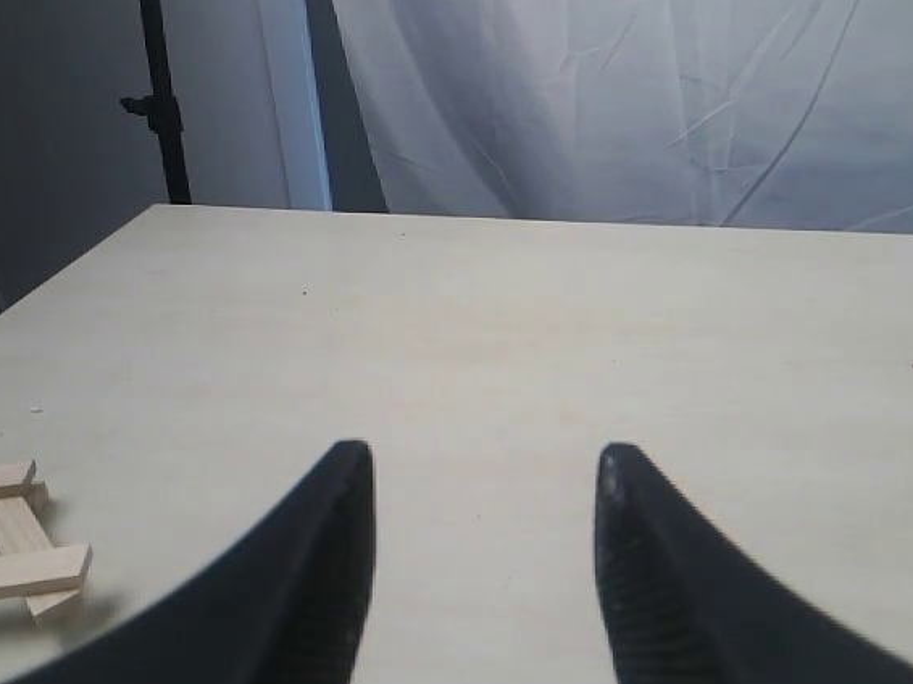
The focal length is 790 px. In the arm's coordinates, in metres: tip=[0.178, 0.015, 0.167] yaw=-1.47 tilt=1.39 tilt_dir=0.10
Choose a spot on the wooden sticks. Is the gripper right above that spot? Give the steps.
Wooden sticks: pixel (29, 571)
Where the gripper would land: below the picture
Offset right in the picture ≈ -0.177 m
Offset up in the picture ≈ 0.124 m
Picture right, in the arm's axes = (cos(yaw), sin(yaw)) = (cos(-1.47), sin(-1.47)) = (0.101, -0.995)
Picture up, in the arm's axes = (-sin(yaw), cos(yaw)) = (0.995, 0.101)
Move = offset right · picture right + offset up · picture up = -0.177 · (0.101, -0.995) + 0.124 · (0.995, 0.101) = (0.106, 0.189) m
Goal = tip + move = (0.178, 0.015) + (0.106, 0.189) = (0.284, 0.204) m
Distance to move = √(0.106² + 0.189²) = 0.217 m
Lined up (within 0.02 m)? 0.217 ≥ 0.02, so no
